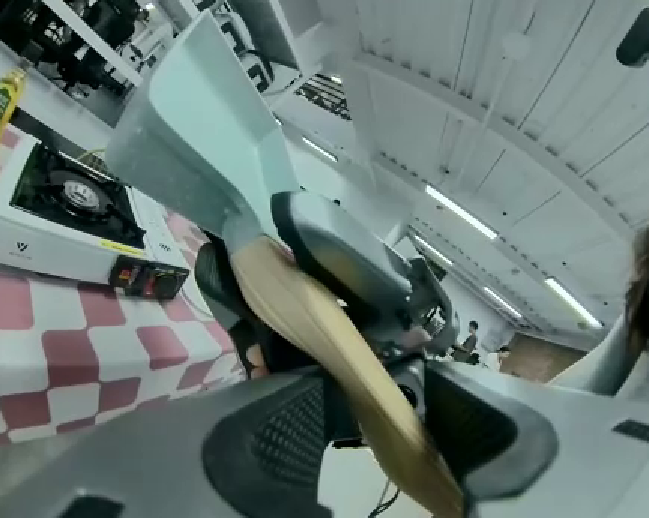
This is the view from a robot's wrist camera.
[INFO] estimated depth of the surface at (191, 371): 0.36 m
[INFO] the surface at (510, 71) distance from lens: 1.00 m
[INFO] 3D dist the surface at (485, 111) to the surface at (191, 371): 2.49 m
